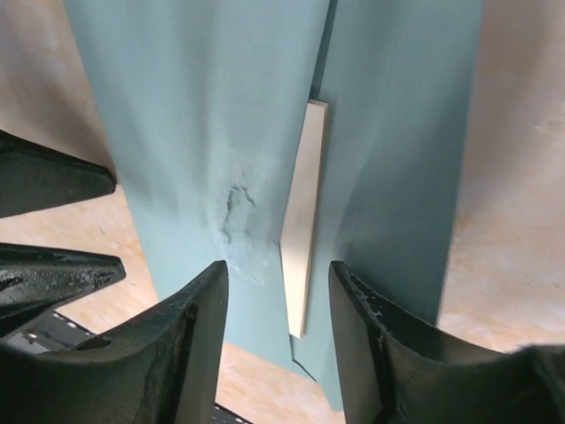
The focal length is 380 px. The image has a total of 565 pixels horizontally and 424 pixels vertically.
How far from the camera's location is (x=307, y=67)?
10.8 cm

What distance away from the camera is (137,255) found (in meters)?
0.224

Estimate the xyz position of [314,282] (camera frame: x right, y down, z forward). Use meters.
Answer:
(0.014, 0.031, 0.167)

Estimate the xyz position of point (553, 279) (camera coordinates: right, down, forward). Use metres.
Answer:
(0.084, 0.021, 0.116)

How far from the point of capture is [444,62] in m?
0.091

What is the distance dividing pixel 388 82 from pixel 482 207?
46 millimetres

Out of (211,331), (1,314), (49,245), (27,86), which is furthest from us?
(49,245)

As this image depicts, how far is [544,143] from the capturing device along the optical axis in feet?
0.307

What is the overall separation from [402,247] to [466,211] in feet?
0.076

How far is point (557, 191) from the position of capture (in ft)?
0.326

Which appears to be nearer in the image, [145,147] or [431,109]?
[431,109]

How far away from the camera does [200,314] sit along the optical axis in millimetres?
98

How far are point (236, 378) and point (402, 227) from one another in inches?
8.07

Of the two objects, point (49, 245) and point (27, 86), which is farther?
point (49, 245)

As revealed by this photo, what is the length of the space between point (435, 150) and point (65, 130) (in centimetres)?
16.1

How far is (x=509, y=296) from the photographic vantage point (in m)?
0.127

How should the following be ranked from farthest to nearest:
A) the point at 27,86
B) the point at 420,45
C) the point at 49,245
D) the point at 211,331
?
the point at 49,245
the point at 27,86
the point at 211,331
the point at 420,45

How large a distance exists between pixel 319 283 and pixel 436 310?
0.049 meters

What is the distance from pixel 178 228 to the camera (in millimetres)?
184

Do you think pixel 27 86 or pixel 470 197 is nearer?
pixel 470 197

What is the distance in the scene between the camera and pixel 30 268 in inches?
5.13

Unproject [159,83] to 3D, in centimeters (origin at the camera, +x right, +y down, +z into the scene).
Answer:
(-4.3, -4.5, 13.5)
